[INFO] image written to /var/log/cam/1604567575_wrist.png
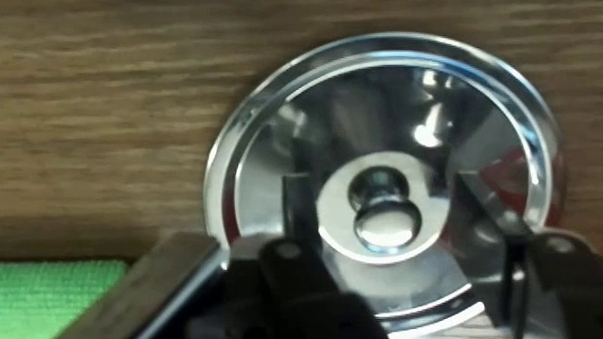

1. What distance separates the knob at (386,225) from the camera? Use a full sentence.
The knob at (386,225) is at a depth of 14.2 centimetres.
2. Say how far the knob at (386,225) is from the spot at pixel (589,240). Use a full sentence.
Going straight from the knob at (386,225) to the spot at pixel (589,240) covers 8.4 centimetres.
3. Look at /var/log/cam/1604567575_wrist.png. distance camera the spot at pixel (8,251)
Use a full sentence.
The spot at pixel (8,251) has a depth from the camera of 19.5 centimetres.
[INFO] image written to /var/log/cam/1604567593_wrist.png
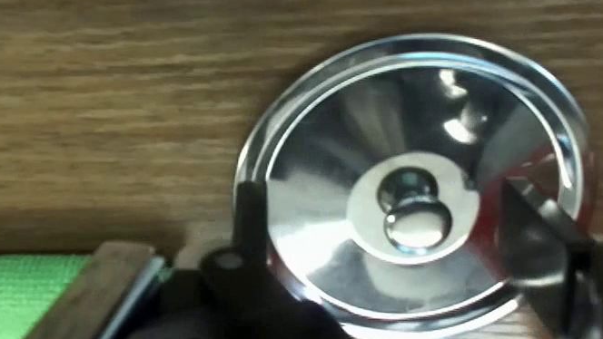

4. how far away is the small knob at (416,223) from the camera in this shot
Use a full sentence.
The distance between the lens and the small knob at (416,223) is 18.3 centimetres.
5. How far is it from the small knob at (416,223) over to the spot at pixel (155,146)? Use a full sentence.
The small knob at (416,223) and the spot at pixel (155,146) sit about 7.4 centimetres from each other.
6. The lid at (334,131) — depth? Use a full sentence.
From where the picture was taken, the lid at (334,131) is about 17.3 centimetres away.
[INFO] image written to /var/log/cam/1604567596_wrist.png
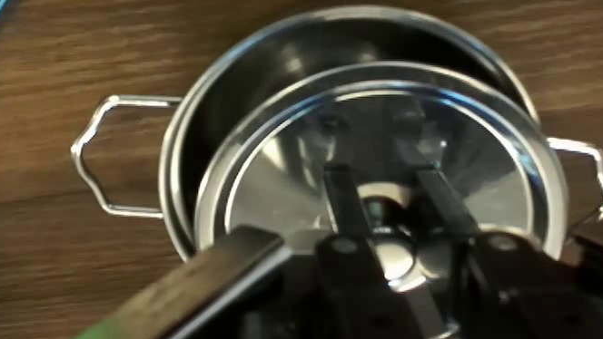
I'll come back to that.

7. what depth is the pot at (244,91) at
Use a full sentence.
From the viewpoint of this photo, the pot at (244,91) is 17.2 centimetres away.
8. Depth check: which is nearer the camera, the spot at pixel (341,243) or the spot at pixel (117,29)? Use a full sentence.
From the camera's viewpoint, the closer of the spot at pixel (341,243) and the spot at pixel (117,29) is the spot at pixel (341,243).
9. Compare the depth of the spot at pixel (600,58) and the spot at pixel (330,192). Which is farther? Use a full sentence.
In terms of distance to the camera, between the spot at pixel (600,58) and the spot at pixel (330,192) the larger belongs to the spot at pixel (600,58).
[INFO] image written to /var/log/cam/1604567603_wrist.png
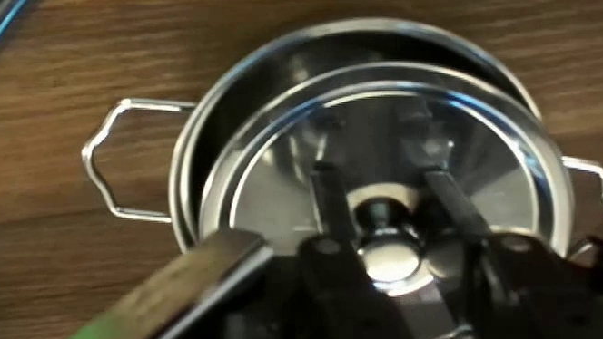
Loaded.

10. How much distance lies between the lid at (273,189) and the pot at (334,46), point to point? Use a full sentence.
As the crow flies, the lid at (273,189) to the pot at (334,46) is 3.8 centimetres.
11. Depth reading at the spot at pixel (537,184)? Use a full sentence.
The picture puts the spot at pixel (537,184) at a depth of 16.8 centimetres.
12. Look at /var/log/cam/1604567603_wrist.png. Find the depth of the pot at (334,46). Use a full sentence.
The distance between the lens and the pot at (334,46) is 16.4 centimetres.
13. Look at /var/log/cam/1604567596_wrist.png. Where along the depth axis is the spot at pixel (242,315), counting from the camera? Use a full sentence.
The camera is separated from the spot at pixel (242,315) by 11.0 centimetres.
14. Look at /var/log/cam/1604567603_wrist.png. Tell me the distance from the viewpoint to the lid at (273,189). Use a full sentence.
Along the camera's viewing axis, the lid at (273,189) is 16.6 centimetres out.
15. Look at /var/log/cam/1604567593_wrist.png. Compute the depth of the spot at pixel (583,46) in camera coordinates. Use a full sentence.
The spot at pixel (583,46) lies at roughly 16.8 centimetres from the camera.
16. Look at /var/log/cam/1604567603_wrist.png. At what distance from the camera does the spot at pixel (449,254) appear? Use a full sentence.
The spot at pixel (449,254) lies at roughly 13.3 centimetres from the camera.
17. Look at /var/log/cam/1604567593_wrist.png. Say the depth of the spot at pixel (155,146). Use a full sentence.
The range from the camera to the spot at pixel (155,146) is 18.2 centimetres.
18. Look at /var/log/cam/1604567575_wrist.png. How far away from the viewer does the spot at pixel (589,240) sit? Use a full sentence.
Seen from the camera, the spot at pixel (589,240) lies at a depth of 19.5 centimetres.
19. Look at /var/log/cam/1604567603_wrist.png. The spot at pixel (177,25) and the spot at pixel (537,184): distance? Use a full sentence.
The segment joining the spot at pixel (177,25) and the spot at pixel (537,184) has a length of 10.5 centimetres.
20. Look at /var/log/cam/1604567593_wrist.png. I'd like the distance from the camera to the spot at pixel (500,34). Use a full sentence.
Measured from the camera, the spot at pixel (500,34) is 16.7 centimetres away.
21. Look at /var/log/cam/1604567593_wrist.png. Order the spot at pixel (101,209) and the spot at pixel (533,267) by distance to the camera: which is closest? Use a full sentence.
Comparing the spot at pixel (101,209) with the spot at pixel (533,267), the nearer to the camera is the spot at pixel (533,267).
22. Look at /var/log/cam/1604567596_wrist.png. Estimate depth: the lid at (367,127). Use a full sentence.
The camera is separated from the lid at (367,127) by 16.5 centimetres.
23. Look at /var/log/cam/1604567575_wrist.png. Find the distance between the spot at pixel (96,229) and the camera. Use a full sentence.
The range from the camera to the spot at pixel (96,229) is 19.2 centimetres.
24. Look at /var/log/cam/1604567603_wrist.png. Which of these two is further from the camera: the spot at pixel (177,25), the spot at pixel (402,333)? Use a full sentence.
Comparing the spot at pixel (402,333) and the spot at pixel (177,25), the more distant object is the spot at pixel (177,25).
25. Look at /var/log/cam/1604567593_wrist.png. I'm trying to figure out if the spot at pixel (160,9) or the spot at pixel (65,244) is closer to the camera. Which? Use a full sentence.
Weighing the spot at pixel (160,9) against the spot at pixel (65,244) for camera distance, the nearer is the spot at pixel (160,9).
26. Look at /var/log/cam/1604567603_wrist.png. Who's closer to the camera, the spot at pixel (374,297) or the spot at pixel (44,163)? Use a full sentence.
Out of the spot at pixel (374,297) and the spot at pixel (44,163), closest to the camera is the spot at pixel (374,297).
